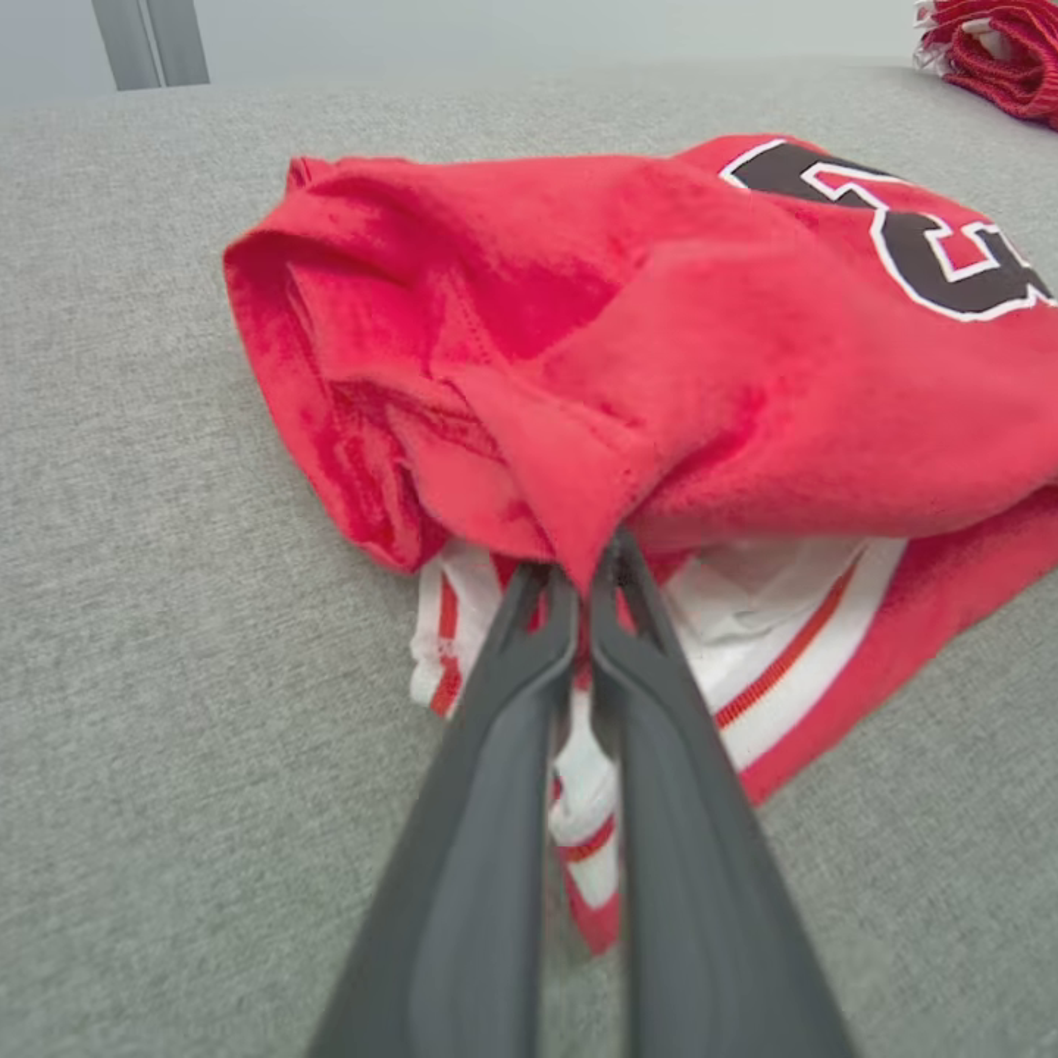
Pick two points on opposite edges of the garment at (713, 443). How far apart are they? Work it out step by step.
True size ≈ 14.2 cm
Edge pixels: (519, 161), (886, 694)
Apparent size = sqrt((886 - 519)^2 + (694 - 161)^2) = 647 px
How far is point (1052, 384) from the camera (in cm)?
15.8
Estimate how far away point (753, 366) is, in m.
0.117
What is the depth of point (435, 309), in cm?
14.9
